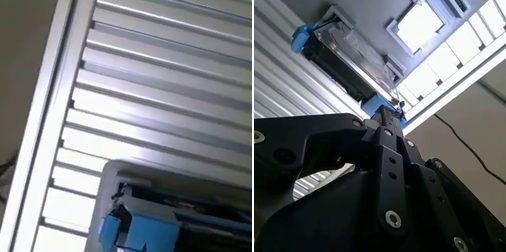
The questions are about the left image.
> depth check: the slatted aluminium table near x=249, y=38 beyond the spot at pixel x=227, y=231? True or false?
True.
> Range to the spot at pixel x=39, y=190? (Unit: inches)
The spot at pixel x=39, y=190 sits about 13.6 inches away.
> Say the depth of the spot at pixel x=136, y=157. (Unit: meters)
Somewhere near 0.345 meters.
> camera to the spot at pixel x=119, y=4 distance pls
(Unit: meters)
Roughly 0.355 meters from the viewpoint.
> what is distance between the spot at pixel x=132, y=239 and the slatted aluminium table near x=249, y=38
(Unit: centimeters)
Estimated: 24.7 centimeters.
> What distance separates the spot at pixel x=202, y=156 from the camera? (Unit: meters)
It's 0.342 meters away.
